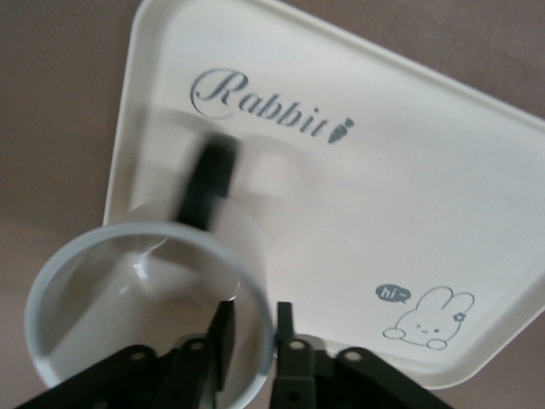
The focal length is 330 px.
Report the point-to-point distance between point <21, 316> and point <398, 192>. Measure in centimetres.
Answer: I'd say 28.5 cm.
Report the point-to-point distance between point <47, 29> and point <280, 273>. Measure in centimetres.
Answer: I'd say 18.5 cm.
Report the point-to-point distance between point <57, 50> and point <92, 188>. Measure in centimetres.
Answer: I'd say 7.5 cm.
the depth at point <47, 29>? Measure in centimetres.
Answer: Estimated at 15.7 cm.
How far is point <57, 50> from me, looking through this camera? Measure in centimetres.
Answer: About 16.1 cm from the camera.
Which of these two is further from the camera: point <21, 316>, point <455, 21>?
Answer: Point <21, 316> is more distant.
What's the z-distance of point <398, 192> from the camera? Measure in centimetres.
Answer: That's 19.9 cm.
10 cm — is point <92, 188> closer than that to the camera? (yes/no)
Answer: no
